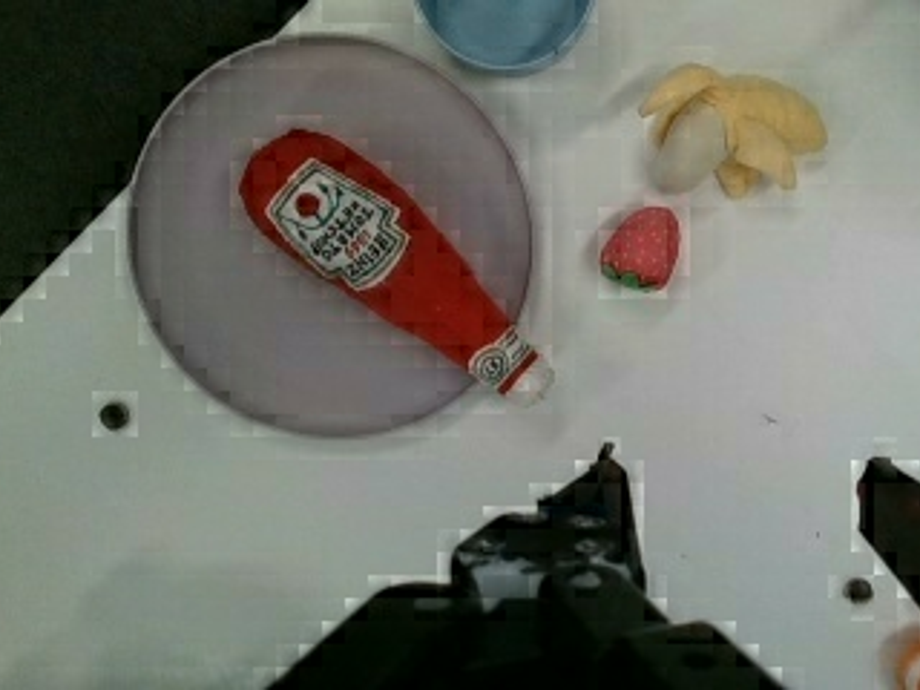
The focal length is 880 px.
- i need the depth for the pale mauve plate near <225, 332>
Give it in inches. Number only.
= 21.6
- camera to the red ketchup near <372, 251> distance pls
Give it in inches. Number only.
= 20.5
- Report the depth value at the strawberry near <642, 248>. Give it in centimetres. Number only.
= 54.7
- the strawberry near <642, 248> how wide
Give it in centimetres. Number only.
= 4.3
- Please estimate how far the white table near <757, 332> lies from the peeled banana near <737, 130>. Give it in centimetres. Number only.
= 12.8
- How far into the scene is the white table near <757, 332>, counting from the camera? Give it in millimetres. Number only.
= 571
